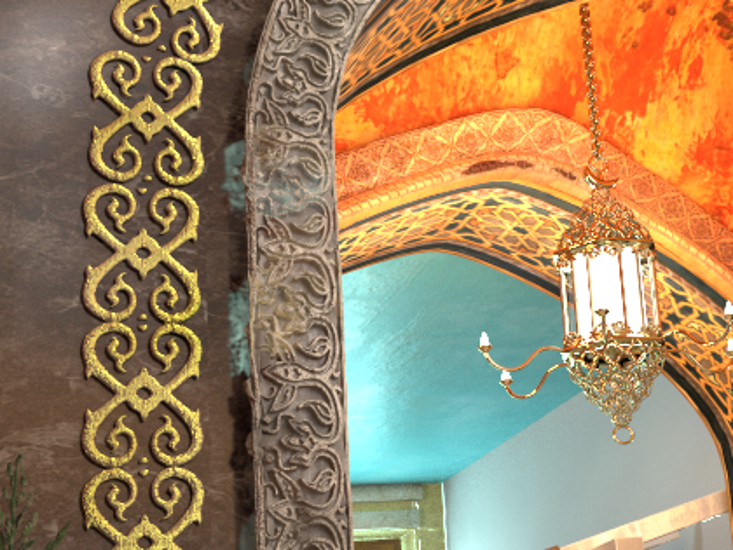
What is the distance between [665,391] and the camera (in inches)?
438

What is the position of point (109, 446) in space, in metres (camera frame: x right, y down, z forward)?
(-0.54, 0.39, 3.73)

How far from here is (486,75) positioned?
7.85 meters

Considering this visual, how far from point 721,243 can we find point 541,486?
5.45m

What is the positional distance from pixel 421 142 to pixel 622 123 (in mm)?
1115

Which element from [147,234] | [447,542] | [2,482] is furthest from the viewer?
[447,542]

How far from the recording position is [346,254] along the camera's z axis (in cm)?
836

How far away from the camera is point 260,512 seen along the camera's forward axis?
12.0 ft

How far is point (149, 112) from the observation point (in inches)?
159

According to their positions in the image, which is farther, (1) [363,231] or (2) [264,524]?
(1) [363,231]

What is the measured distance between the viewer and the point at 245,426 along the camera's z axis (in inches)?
150

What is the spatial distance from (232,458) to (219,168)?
734mm

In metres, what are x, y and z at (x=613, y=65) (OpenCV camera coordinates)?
(1.23, -1.12, 8.00)

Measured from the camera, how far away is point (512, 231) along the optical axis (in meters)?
8.60

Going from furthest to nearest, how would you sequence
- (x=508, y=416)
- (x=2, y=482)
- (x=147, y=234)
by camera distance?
(x=508, y=416), (x=147, y=234), (x=2, y=482)

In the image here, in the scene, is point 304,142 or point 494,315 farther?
point 494,315

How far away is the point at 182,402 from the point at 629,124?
478 cm

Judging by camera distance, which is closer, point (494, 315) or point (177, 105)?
point (177, 105)

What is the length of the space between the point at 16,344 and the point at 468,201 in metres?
4.72

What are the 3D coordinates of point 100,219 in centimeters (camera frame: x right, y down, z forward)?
(-58, -13, 390)

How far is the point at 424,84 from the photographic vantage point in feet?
25.5

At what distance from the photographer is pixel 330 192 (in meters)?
3.98

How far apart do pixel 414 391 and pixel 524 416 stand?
1.45 metres
